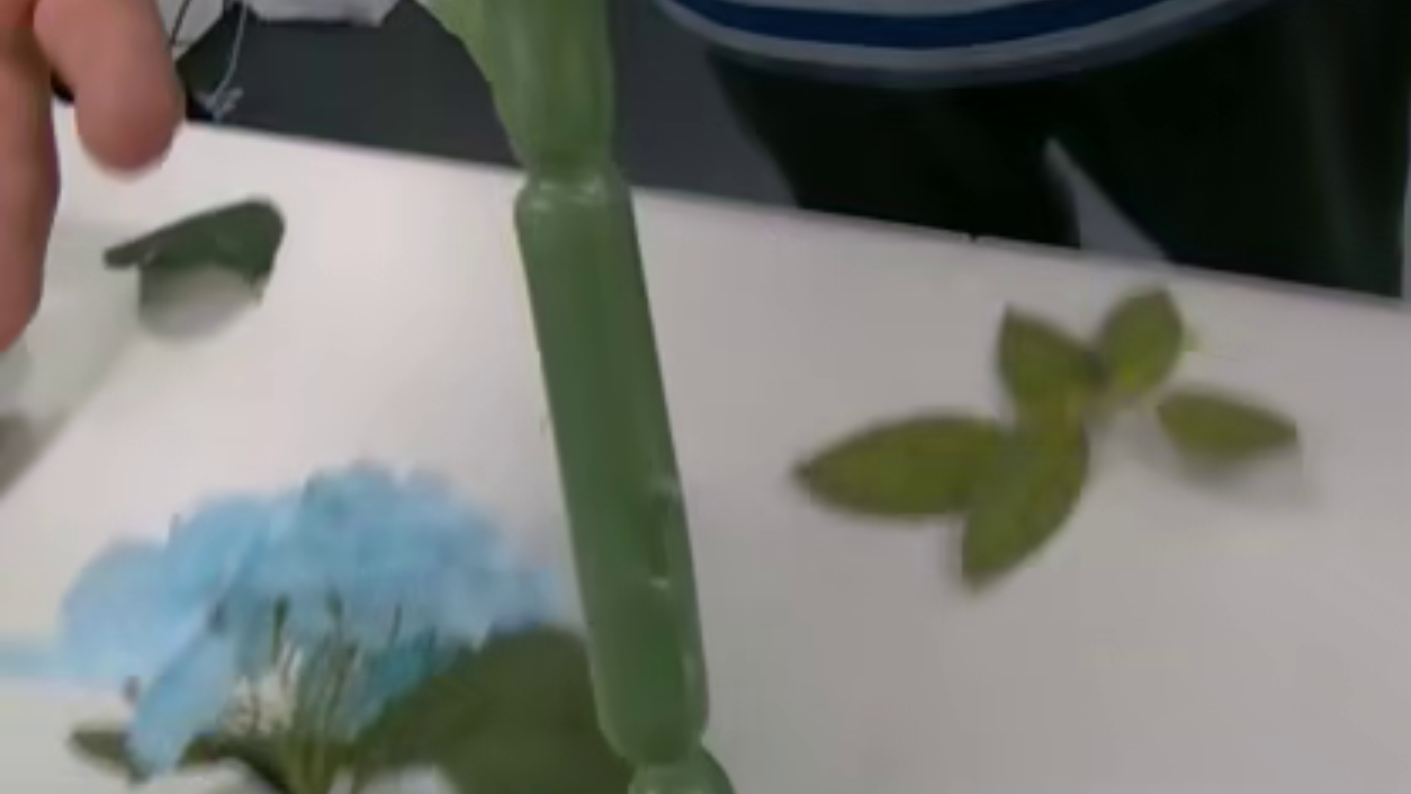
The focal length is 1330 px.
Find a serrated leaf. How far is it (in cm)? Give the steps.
Position in the image: (1037, 481)
Endpoints: (979, 585), (1061, 434)
Apparent size = sqrt((1061 - 979)^2 + (585 - 434)^2) = 172 px
True size: about 5.4 cm
Depth = focal length * true size / apparent size = 1330 * 5.4 / 172 = 41.8 cm
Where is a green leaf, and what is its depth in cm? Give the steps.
Position in the image: (936, 461)
Endpoints: (802, 482), (993, 458)
Apparent size = sqrt((993 - 802)^2 + (482 - 458)^2) = 193 px
True size: about 6.8 cm
Depth = focal length * true size / apparent size = 1330 * 6.8 / 193 = 46.9 cm
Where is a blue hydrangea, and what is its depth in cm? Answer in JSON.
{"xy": [369, 579], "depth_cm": 36.0}
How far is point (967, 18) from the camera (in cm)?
53.4
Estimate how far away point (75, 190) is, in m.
0.80
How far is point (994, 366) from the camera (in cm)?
46.5
